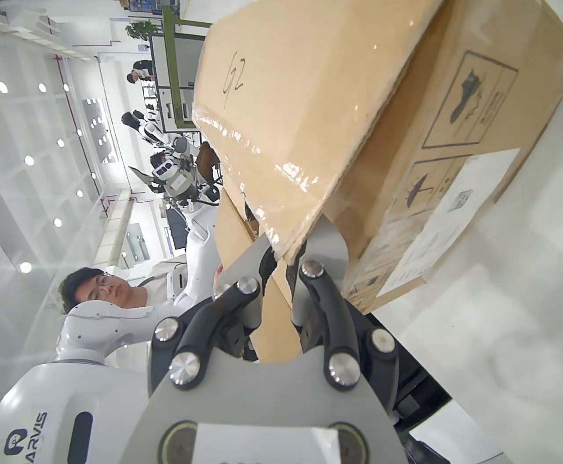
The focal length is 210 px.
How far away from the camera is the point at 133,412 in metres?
0.31

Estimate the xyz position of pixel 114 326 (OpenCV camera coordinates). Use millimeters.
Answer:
(-357, 234, 465)

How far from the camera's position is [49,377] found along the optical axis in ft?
1.00

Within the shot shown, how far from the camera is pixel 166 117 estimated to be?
5.927ft

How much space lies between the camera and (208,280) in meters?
0.65

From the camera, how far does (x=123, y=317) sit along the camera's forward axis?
1.604 feet

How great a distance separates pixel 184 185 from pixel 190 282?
0.30 meters

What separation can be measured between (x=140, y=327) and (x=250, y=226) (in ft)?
1.42

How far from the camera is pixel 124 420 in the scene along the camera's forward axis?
0.963ft

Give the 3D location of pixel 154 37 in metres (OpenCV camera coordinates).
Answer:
(-0.865, -1.391, 1.467)

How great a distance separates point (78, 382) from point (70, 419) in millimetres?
61

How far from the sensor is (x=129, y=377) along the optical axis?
0.36 m

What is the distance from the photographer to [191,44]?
149.9 cm

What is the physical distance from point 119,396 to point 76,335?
0.625ft

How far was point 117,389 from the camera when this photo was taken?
0.33 m

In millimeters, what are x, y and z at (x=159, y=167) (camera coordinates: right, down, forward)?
(-272, -138, 507)
